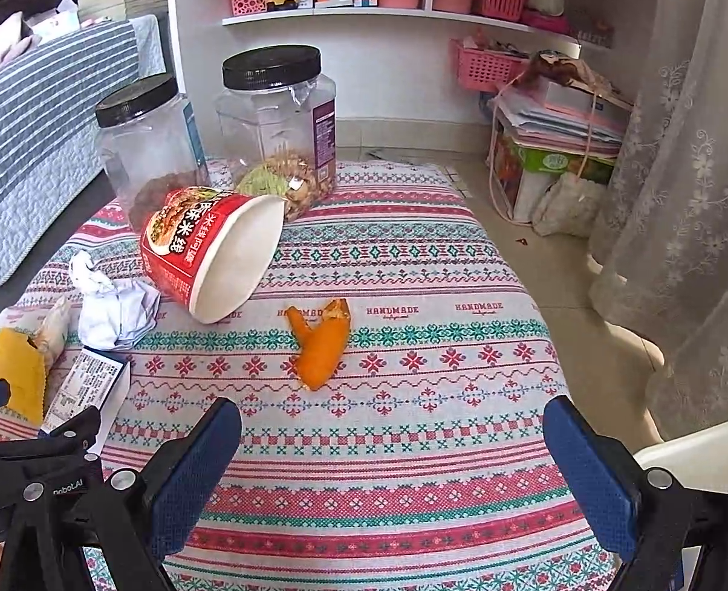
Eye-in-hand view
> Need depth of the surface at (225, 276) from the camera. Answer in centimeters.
Roughly 32 centimeters.
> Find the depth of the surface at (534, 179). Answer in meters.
Roughly 0.73 meters.
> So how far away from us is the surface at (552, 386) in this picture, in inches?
Roughly 9 inches.
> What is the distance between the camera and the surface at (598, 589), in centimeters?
Roughly 14 centimeters.
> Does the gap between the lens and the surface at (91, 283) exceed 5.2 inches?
Yes.
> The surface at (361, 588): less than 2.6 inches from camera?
No.
